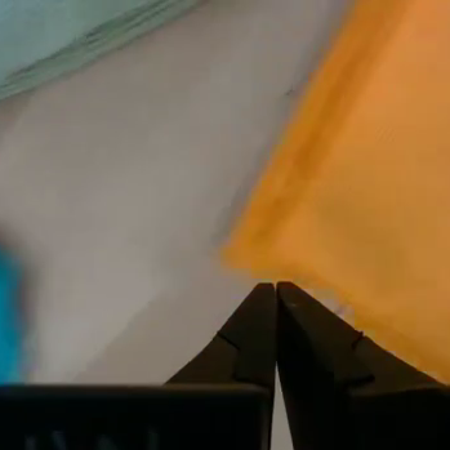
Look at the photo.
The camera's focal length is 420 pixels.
Operator: which direction should the gripper slide sideways so it gets farther from the teal towel seen at (29, 43)?
Robot: Right
Operator: Would the fingertips stop short of being level with the teal towel seen at (29, 43) if the gripper moved 5 cm the way it points? Answer yes or no.
Robot: Yes
Operator: The gripper should line up with the teal towel seen at (29, 43). Does that mean moving down or up in the image?
Robot: Up
